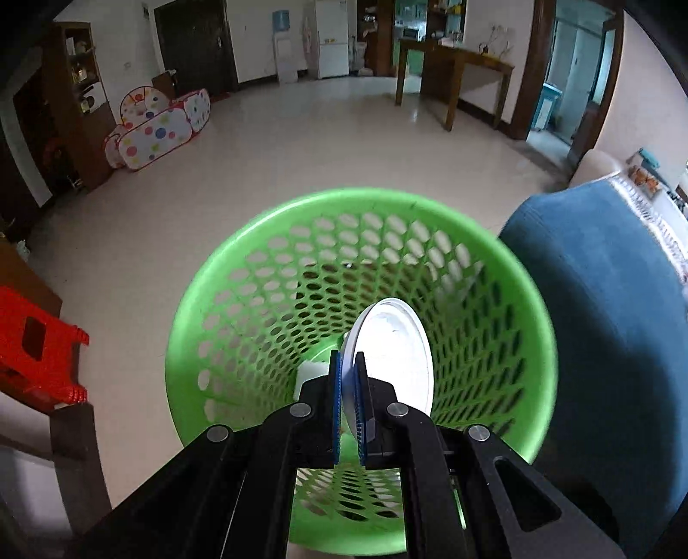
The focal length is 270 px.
* **the spot at pixel (233,228) depth value (centimetres):** 115
* **the spot at pixel (519,232) depth value (centimetres):** 19
* **the spot at pixel (229,454) depth value (centimetres):** 6
* **the spot at pixel (339,67) depth value (centimetres):** 293
* **the spot at pixel (166,206) depth value (centimetres):** 131
